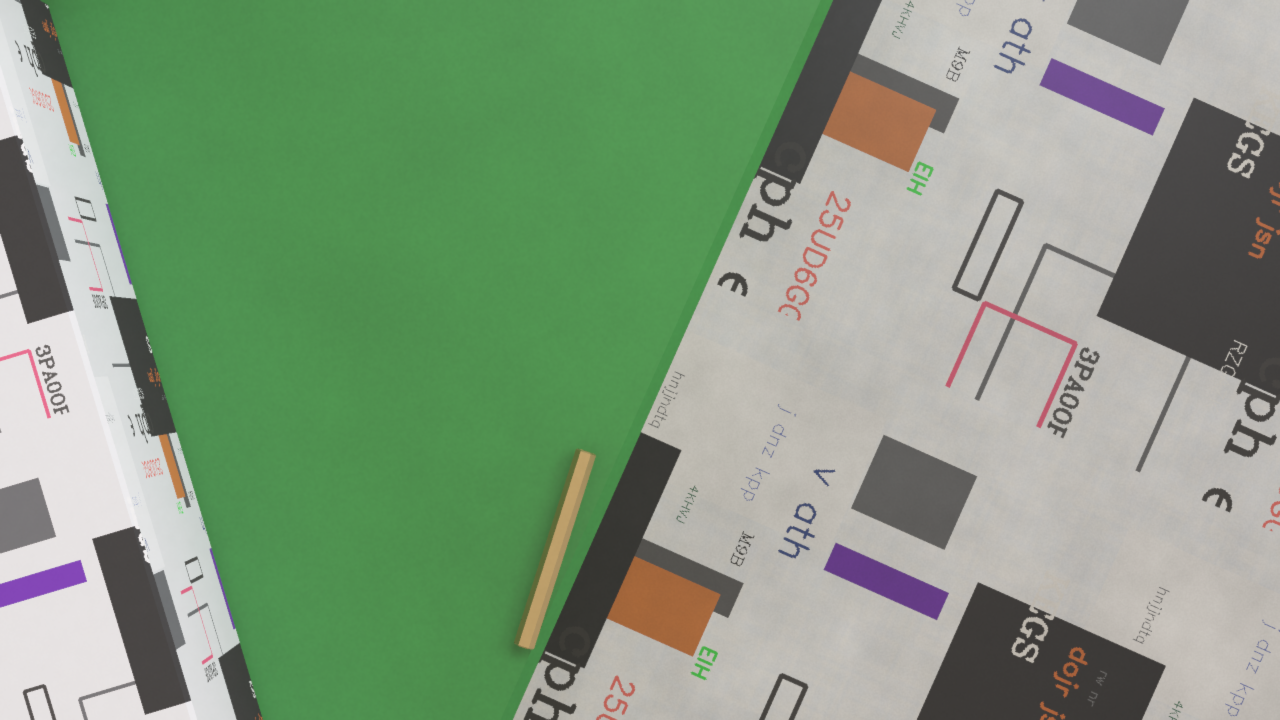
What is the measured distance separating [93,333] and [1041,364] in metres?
0.808

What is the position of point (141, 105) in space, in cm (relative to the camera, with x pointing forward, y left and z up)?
(46.8, 8.6, 4.4)

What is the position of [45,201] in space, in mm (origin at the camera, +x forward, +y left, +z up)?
(414, 91, 24)

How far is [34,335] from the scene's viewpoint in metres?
0.411

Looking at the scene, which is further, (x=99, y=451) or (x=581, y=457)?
(x=581, y=457)

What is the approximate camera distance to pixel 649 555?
46.71 inches

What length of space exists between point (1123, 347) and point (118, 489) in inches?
32.61

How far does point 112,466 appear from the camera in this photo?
411 mm

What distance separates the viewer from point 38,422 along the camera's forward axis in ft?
1.347

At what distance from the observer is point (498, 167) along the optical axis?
0.468 metres

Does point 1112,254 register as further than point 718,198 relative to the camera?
Yes

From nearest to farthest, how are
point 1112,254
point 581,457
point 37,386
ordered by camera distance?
point 37,386, point 581,457, point 1112,254

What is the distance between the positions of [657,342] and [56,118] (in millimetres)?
108

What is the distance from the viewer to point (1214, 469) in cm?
118.6

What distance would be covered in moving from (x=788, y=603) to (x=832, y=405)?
3.49 inches

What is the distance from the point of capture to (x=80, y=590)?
16.17 inches

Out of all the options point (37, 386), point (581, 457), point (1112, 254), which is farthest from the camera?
point (1112, 254)

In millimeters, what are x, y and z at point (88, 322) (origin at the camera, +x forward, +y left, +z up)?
(420, 85, 6)

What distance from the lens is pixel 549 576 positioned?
465 mm

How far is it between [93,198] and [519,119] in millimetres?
73

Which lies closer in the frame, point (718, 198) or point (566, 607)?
point (718, 198)

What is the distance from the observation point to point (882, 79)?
46.69 inches

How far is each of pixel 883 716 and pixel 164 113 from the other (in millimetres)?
769
